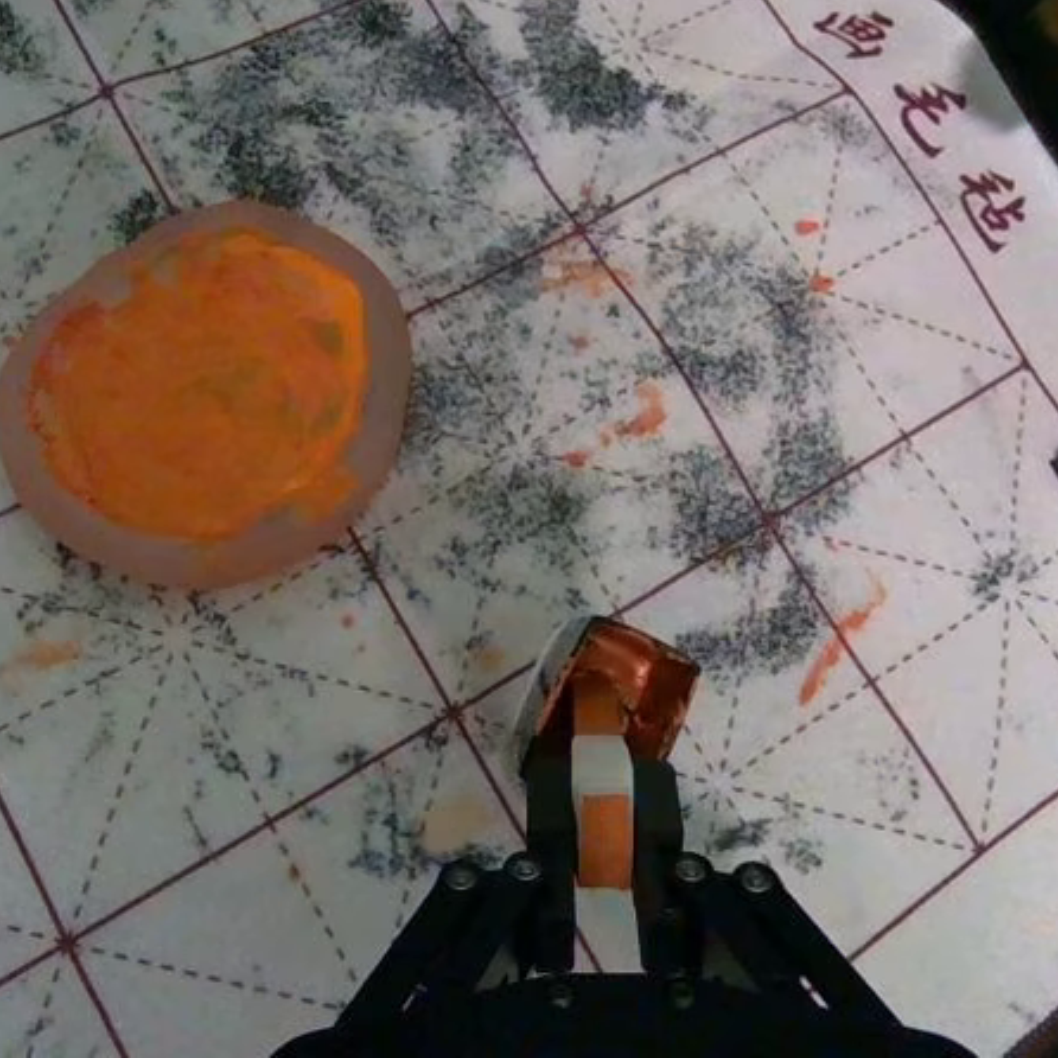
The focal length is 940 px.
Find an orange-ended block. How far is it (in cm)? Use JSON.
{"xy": [606, 843], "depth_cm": 14.5}
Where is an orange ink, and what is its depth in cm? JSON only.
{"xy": [195, 406], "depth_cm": 23.1}
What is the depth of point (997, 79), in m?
0.297
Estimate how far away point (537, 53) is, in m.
0.287
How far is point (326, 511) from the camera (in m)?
0.225
